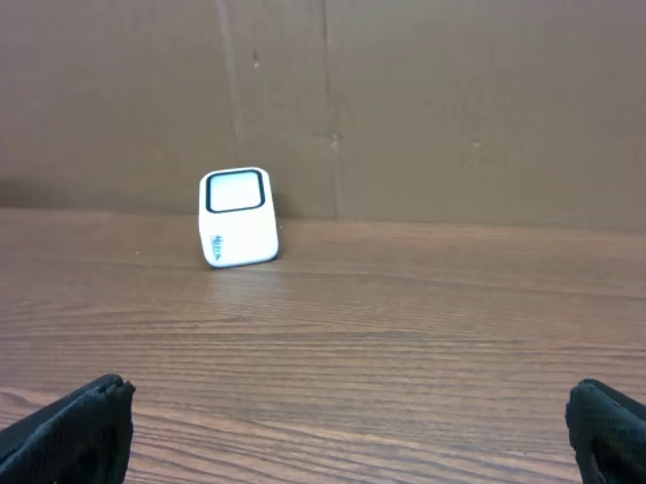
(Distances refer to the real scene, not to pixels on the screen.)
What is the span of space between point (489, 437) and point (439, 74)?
1.382ft

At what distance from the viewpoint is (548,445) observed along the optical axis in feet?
0.918

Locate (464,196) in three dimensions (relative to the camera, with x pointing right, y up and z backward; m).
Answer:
(0.197, 0.062, -0.589)

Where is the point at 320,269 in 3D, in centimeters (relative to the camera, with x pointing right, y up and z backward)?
(-0.1, -3.3, -52.5)

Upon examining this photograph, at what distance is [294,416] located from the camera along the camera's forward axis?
1.071ft

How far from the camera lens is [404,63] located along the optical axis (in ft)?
1.766

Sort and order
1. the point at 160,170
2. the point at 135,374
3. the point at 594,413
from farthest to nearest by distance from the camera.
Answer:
the point at 160,170, the point at 135,374, the point at 594,413

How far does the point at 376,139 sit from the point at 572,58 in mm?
255

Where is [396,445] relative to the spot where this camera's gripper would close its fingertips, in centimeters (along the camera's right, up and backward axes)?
(4.2, -10.5, -19.9)

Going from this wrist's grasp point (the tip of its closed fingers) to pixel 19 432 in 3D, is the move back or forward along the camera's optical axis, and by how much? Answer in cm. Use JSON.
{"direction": "back", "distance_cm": 2.3}

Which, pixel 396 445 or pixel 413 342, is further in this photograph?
pixel 413 342

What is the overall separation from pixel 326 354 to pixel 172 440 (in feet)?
0.442

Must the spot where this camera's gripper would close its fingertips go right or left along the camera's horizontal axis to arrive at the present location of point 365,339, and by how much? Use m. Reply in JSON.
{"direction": "right", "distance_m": 0.032}

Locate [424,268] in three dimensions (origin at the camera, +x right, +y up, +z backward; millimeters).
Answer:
(120, -31, -503)

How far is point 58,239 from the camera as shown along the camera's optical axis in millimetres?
667

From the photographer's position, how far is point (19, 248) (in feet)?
2.138

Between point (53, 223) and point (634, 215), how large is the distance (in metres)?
0.859

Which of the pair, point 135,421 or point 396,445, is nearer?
point 396,445

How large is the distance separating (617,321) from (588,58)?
305mm

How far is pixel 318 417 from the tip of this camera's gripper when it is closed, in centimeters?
24.7

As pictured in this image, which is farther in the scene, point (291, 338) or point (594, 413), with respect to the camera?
point (291, 338)

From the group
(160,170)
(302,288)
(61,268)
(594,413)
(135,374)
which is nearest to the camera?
(594,413)

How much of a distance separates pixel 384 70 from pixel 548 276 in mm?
321

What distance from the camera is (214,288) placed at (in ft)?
1.652

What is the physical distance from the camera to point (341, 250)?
56.5 centimetres

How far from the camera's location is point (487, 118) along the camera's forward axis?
537 millimetres

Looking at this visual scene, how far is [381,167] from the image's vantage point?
60.6 centimetres
